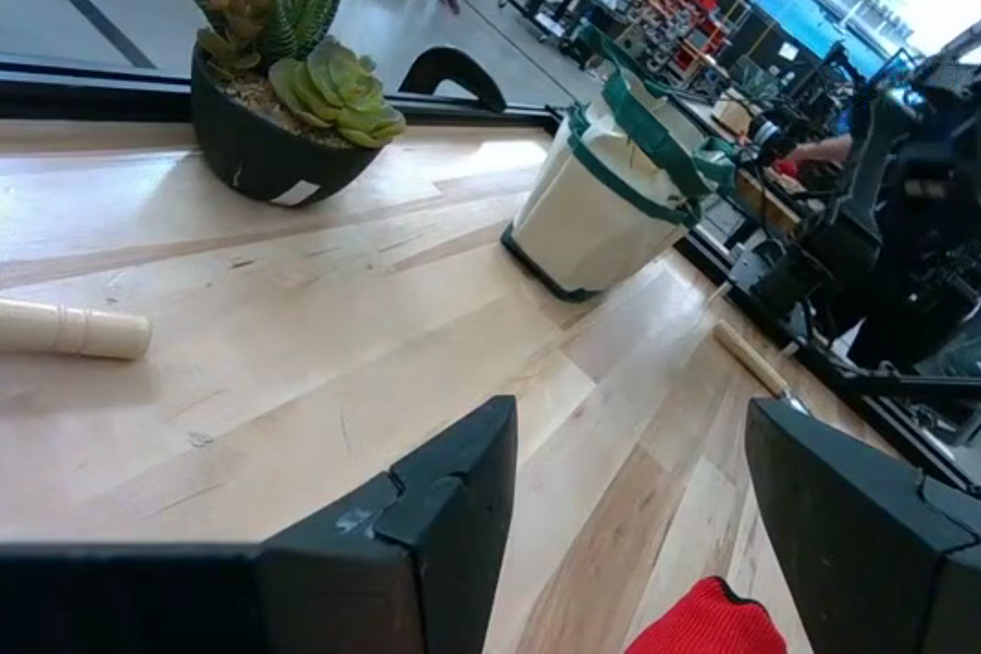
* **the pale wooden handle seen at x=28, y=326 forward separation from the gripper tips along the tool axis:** 9 centimeters
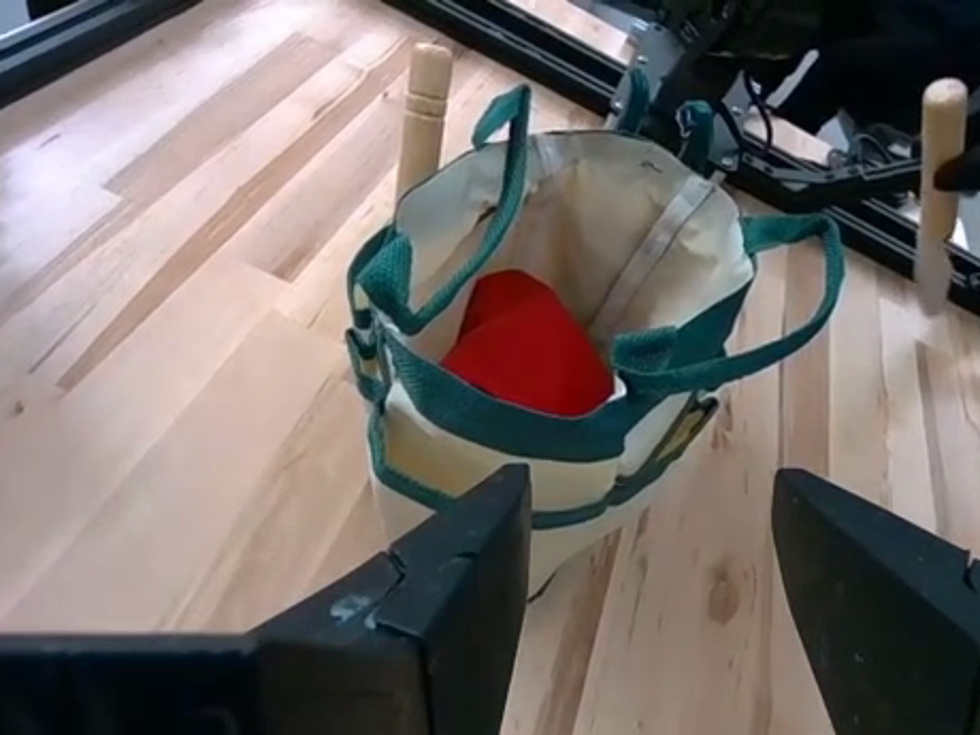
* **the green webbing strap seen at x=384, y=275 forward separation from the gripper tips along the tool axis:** 13 centimeters
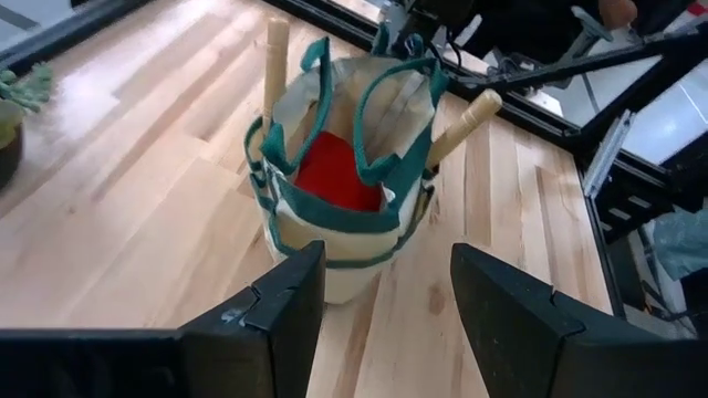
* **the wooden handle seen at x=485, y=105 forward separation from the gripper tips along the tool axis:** 20 centimeters
